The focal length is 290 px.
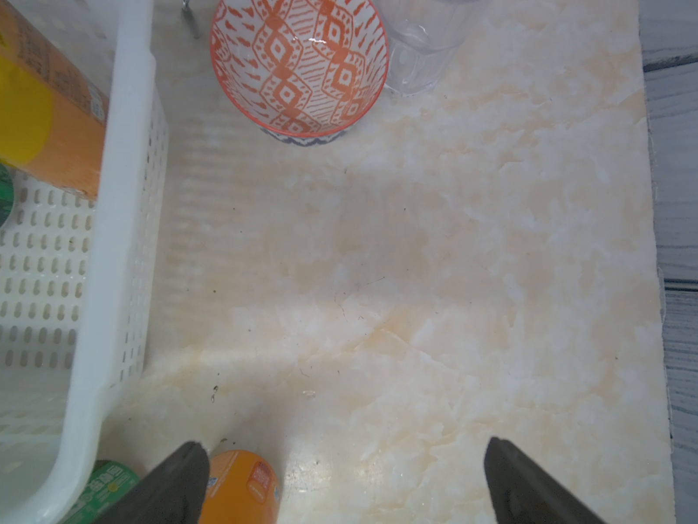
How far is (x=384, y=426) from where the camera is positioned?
0.225 meters

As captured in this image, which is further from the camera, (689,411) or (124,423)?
(689,411)

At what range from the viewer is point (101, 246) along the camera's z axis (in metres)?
0.123

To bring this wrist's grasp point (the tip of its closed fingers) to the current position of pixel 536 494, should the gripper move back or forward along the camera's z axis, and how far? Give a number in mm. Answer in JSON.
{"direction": "back", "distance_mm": 26}

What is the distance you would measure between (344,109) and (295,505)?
28.6 cm

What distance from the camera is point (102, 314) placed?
0.120 meters

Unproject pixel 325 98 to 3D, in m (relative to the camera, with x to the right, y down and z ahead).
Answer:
(-0.019, -0.123, 0.243)

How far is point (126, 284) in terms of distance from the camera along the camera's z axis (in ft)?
0.416

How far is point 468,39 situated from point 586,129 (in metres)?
0.133

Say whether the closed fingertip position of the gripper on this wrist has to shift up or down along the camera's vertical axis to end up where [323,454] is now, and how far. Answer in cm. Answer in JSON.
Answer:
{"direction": "down", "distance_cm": 8.3}

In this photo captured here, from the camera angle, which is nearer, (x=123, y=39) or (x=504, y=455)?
(x=504, y=455)

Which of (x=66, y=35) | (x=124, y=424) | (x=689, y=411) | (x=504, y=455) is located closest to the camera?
(x=504, y=455)

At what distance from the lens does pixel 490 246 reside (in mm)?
252

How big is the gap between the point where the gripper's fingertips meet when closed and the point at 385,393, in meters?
0.145

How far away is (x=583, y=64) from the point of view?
0.284 metres

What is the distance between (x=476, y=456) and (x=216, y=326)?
227 millimetres

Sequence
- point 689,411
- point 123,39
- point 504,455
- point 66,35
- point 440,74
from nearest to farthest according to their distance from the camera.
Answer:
point 504,455 → point 123,39 → point 66,35 → point 440,74 → point 689,411

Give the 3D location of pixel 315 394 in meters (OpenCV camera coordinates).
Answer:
(-0.026, 0.096, 0.223)

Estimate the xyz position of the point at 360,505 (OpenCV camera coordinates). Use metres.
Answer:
(0.009, 0.173, 0.217)

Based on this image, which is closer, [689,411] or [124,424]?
[124,424]

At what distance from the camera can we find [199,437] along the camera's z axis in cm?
21.2

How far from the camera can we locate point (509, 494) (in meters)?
0.077

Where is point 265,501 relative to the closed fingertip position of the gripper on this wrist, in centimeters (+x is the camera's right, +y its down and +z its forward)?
(-5.3, 8.6, 8.5)

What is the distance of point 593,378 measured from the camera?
24.7cm

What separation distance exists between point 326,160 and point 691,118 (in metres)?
0.370

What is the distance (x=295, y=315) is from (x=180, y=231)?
0.108 meters

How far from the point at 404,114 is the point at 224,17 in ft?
0.480
